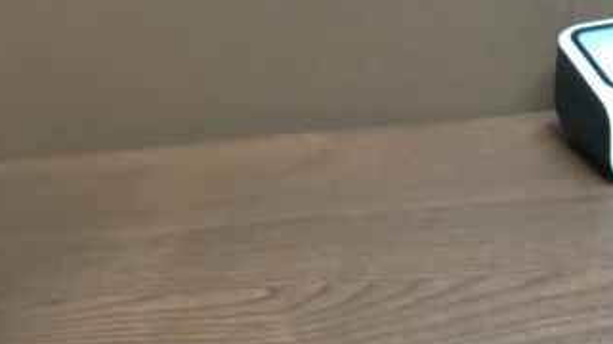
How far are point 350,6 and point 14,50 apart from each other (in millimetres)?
343

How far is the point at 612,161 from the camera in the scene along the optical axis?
458 millimetres

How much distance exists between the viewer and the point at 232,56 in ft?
2.02

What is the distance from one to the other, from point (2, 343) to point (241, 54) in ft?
1.13

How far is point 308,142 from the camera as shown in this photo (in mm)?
609

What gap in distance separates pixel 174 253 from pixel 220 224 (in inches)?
1.84

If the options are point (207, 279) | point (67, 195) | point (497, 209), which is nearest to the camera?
point (207, 279)

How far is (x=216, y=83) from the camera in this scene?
0.63 metres

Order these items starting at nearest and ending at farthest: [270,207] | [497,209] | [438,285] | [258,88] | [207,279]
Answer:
[438,285], [207,279], [497,209], [270,207], [258,88]

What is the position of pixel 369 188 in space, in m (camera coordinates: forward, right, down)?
(0.509, 0.051, 0.014)

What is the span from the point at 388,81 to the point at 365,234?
0.21m

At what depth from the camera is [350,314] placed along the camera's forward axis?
369 millimetres

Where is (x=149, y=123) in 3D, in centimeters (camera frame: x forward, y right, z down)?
(65.8, -16.5, -5.0)

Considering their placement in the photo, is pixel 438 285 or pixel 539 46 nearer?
pixel 438 285

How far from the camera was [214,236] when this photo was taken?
18.56 inches

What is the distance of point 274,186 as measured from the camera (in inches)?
21.05

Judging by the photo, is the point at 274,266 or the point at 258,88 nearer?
the point at 274,266

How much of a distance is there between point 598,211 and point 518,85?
7.69 inches

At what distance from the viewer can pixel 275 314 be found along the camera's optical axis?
378 millimetres

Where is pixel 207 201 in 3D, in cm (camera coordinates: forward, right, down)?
(52.5, -8.4, 2.6)

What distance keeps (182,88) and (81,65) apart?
4.18 inches

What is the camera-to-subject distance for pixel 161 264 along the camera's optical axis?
447 millimetres

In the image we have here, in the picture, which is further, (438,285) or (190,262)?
(190,262)
